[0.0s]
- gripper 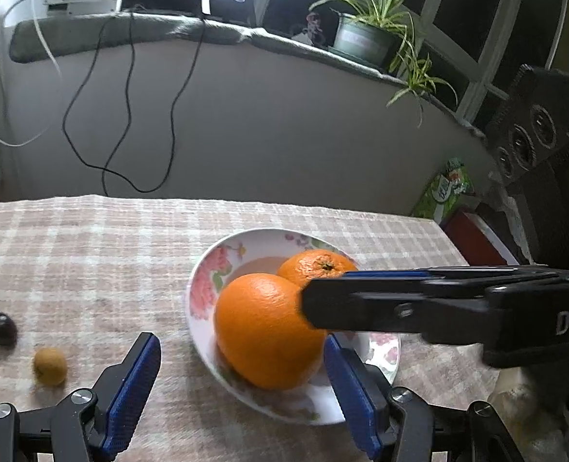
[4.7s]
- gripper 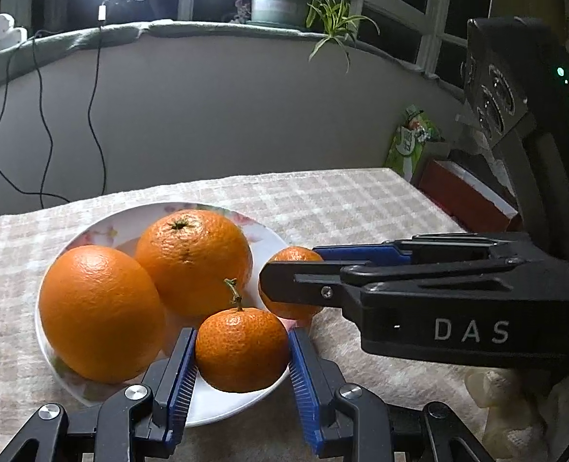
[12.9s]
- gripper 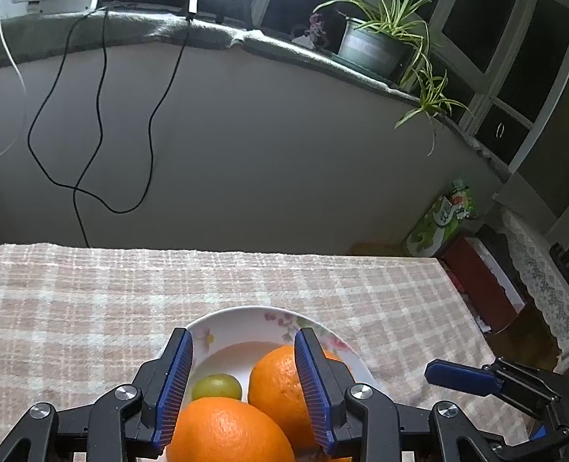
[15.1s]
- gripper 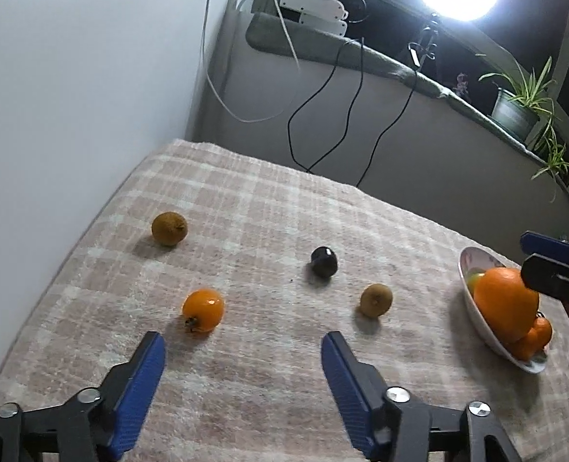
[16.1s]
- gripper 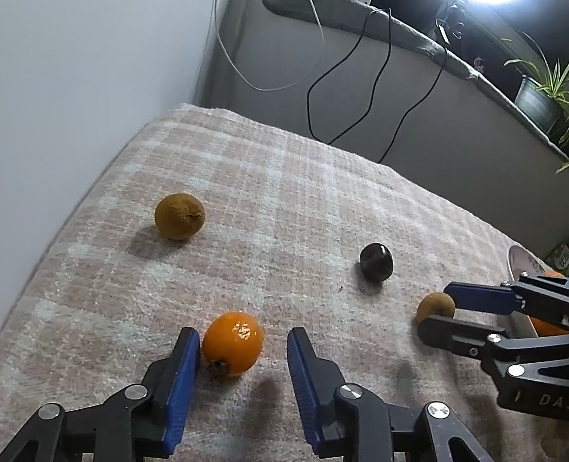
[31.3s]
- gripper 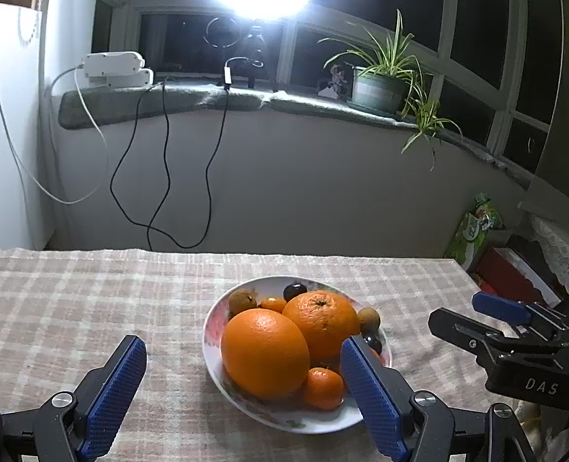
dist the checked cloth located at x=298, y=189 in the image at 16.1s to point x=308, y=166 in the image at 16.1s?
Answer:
42 mm
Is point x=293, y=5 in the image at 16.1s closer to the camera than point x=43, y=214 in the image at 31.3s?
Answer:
yes
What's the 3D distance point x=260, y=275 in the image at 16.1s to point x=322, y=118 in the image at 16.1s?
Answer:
455 mm
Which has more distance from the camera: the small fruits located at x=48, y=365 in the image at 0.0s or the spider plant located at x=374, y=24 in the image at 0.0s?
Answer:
the spider plant
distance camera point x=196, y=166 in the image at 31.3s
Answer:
581 mm
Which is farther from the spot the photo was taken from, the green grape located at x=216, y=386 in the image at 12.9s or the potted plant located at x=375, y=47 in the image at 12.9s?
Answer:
the potted plant
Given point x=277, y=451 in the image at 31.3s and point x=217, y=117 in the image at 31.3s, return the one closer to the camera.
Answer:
point x=277, y=451 in the image at 31.3s
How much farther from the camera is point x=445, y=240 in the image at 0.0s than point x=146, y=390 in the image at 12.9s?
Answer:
421 mm
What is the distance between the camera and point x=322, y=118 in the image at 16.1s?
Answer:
537 mm
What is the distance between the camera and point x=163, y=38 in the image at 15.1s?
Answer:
257 mm
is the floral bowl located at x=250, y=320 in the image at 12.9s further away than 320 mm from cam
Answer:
no
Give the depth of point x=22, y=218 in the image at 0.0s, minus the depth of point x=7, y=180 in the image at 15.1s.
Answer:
110 mm
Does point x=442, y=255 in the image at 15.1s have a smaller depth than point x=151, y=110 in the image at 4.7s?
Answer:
yes
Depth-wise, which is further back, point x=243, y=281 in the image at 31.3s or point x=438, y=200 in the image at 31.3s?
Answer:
point x=438, y=200 in the image at 31.3s
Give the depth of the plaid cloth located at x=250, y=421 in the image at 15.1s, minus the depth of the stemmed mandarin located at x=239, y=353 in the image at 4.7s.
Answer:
41 mm
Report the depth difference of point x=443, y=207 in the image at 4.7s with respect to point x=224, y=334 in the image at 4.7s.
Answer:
726 mm
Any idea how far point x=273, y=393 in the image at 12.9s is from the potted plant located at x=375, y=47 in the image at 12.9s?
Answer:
635 mm
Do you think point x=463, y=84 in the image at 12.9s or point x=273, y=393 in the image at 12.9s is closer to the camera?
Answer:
point x=273, y=393 in the image at 12.9s
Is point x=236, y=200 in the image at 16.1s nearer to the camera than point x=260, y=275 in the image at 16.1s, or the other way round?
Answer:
point x=260, y=275 in the image at 16.1s
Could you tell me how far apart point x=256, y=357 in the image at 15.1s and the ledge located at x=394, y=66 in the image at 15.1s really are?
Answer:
594 mm
